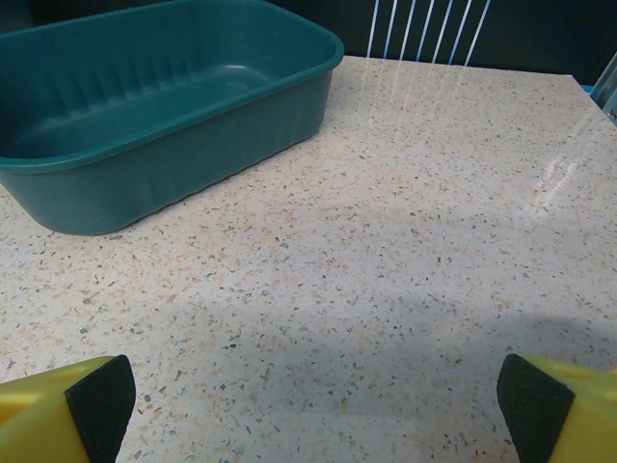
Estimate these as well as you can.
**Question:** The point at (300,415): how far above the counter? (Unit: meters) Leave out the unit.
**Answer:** 0.000

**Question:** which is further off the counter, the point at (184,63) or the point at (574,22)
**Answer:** point at (574,22)

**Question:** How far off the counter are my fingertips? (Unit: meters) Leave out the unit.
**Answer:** 0.084

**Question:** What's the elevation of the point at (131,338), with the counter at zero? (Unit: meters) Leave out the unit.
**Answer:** 0.000

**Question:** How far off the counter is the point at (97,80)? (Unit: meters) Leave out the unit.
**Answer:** 0.025

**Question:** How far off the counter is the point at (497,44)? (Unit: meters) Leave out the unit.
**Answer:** 0.023

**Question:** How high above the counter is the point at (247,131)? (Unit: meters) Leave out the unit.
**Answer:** 0.040

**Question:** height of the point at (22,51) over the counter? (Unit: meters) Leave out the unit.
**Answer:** 0.055

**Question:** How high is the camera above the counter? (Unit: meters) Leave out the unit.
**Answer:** 0.176

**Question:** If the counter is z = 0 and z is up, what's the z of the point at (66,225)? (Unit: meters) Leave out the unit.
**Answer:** 0.018

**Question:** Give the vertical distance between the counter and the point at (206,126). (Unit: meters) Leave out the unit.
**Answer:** 0.056

